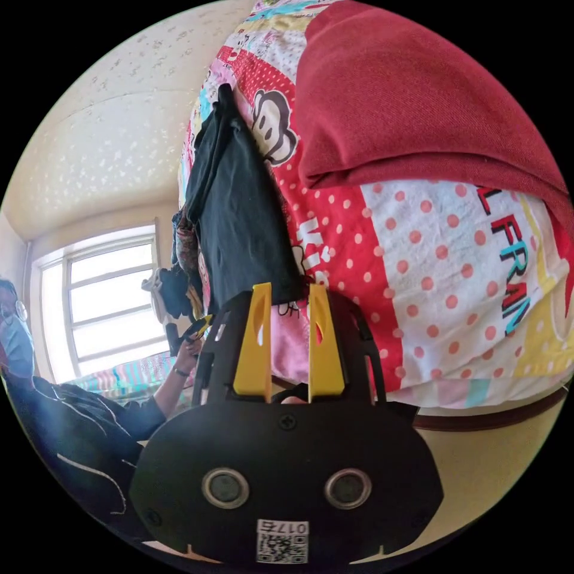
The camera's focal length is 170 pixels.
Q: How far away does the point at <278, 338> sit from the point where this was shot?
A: approximately 21.9 centimetres
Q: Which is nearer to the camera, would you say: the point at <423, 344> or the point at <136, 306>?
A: the point at <423, 344>
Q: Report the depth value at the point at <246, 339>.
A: approximately 7.9 centimetres
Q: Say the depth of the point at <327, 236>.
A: approximately 14.8 centimetres
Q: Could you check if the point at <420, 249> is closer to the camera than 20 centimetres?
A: yes
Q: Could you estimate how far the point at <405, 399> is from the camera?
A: approximately 10.4 centimetres
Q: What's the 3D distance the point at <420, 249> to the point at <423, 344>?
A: approximately 6.3 centimetres
